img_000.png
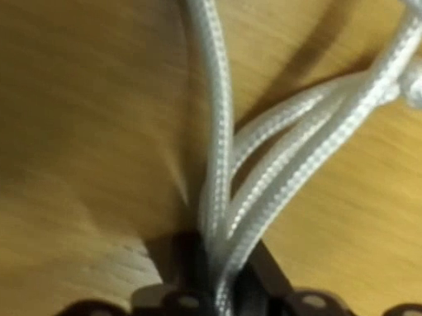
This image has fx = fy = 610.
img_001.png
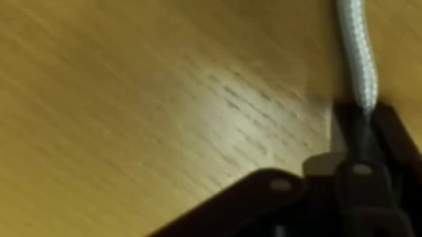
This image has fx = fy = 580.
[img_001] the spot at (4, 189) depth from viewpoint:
19.4 cm
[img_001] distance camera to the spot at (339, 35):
15.8 cm
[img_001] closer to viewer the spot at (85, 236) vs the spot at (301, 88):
the spot at (301, 88)
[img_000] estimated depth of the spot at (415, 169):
17.7 cm
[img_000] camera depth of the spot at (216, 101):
15.0 cm
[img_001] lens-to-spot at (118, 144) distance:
18.2 cm
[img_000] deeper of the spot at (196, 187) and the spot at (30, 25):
the spot at (196, 187)
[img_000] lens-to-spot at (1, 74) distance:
14.2 cm
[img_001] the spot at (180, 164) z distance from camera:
18.3 cm
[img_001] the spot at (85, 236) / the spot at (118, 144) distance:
3.7 cm
